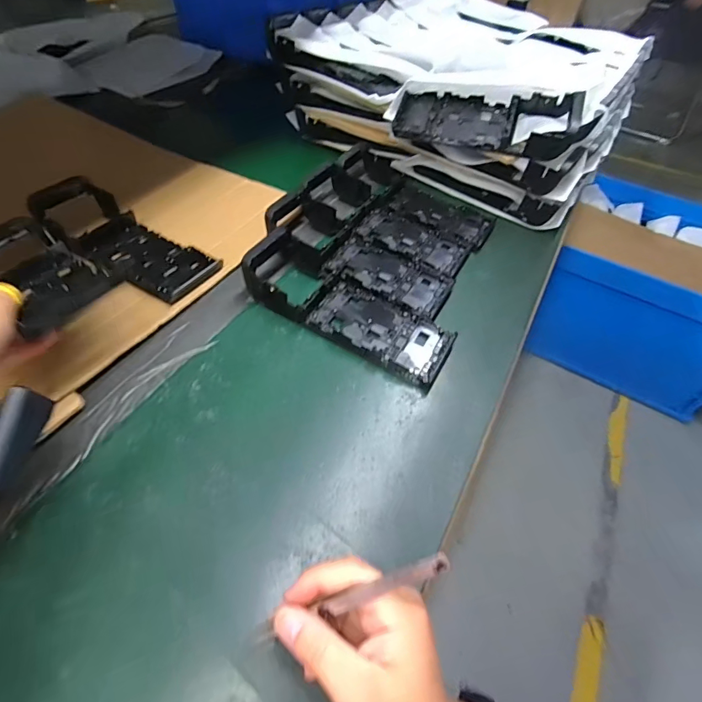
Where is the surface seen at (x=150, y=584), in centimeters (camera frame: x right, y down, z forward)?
(-12.8, 14.8, 27.8)

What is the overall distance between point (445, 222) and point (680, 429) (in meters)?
1.256

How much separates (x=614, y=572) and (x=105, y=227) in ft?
4.157

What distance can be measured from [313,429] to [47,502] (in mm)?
197

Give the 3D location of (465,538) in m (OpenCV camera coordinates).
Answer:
(0.263, 0.432, 1.036)

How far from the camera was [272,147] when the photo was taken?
2.722ft

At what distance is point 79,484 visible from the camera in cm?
31.4

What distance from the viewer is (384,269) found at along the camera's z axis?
493 mm

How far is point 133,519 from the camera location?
303 millimetres

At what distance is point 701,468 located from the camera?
1381 millimetres

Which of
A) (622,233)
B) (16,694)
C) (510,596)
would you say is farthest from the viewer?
(622,233)

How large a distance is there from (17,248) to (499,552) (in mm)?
1091

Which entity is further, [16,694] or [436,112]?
[436,112]

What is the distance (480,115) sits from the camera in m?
0.556

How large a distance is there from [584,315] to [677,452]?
0.520 meters

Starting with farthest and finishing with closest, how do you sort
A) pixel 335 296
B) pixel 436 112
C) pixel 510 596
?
pixel 510 596 > pixel 436 112 > pixel 335 296

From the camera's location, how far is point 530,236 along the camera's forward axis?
580mm

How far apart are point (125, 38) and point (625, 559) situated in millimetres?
1689

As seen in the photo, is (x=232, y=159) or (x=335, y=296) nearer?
(x=335, y=296)

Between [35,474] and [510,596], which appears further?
[510,596]

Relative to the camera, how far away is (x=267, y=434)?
13.99 inches

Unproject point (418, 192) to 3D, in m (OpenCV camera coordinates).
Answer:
(0.094, -0.224, 0.610)

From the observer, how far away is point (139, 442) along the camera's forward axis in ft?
1.109
